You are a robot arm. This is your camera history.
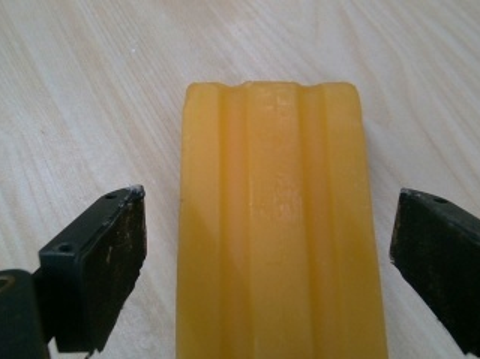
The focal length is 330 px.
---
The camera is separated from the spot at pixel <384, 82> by 16.6 cm.
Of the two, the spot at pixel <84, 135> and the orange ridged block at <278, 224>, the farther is the spot at pixel <84, 135>.
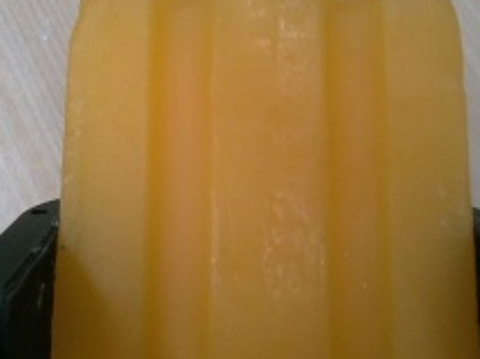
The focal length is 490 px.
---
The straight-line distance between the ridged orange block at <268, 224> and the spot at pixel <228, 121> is 1.8 cm.
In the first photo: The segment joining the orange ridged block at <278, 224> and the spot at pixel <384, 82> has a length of 10.1 cm.
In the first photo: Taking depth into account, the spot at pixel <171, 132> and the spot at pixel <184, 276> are 7.3 cm apart.
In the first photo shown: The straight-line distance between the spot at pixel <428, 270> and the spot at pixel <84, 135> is 15.0 cm.
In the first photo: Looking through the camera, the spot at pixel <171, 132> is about 15.8 cm away.
